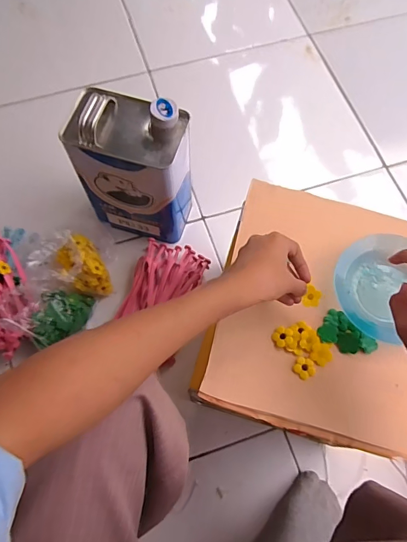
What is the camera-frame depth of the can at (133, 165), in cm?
66.0
